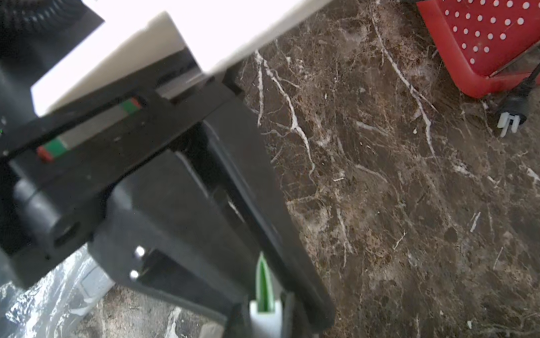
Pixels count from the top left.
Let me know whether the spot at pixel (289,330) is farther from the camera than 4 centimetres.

yes

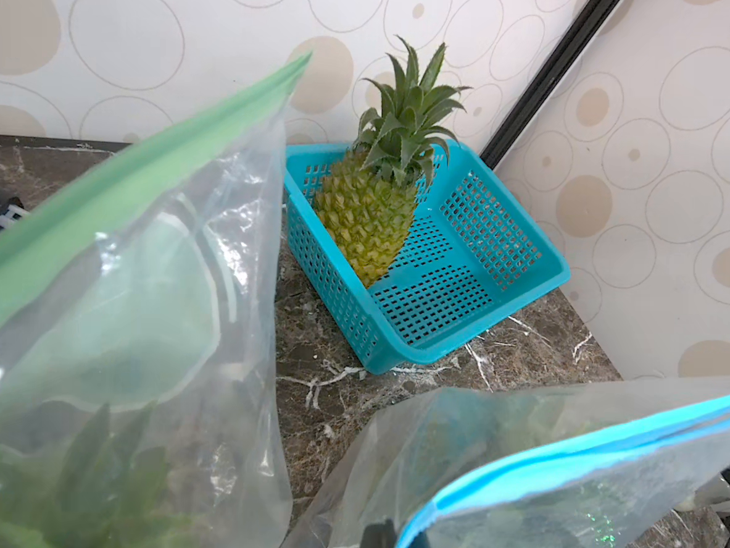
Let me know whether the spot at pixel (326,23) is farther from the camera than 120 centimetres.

no

